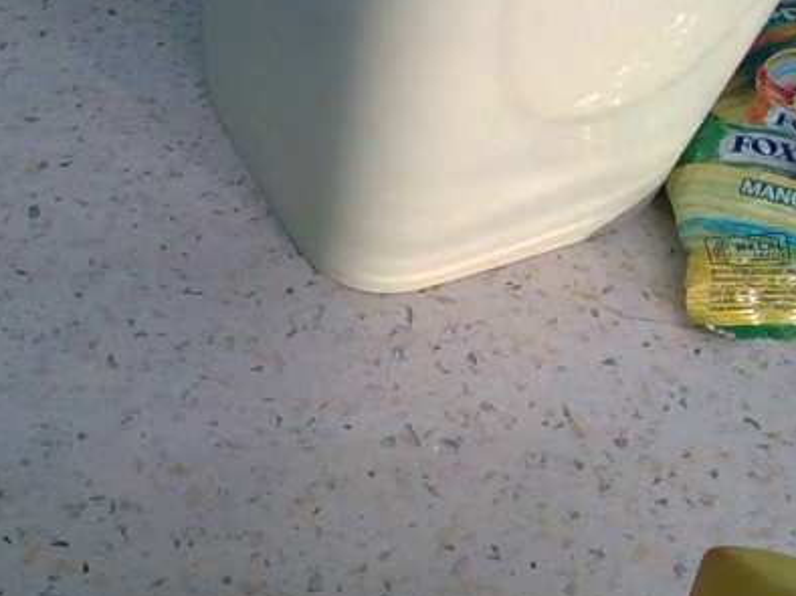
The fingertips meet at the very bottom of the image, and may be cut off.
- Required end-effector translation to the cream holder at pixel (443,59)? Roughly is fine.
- 28 mm right / 45 mm up / 90 mm forward
